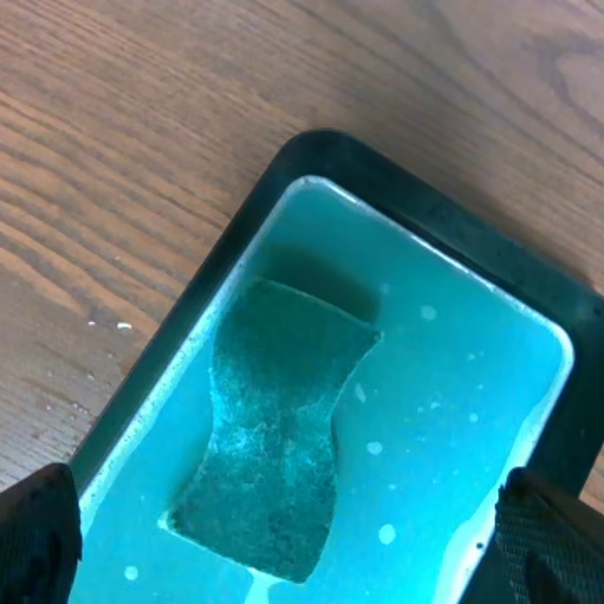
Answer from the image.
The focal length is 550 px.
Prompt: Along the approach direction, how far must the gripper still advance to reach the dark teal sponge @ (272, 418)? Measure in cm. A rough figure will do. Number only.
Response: 11

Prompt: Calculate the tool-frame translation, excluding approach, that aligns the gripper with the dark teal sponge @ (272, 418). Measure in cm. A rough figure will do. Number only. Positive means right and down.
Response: [-1, 7]

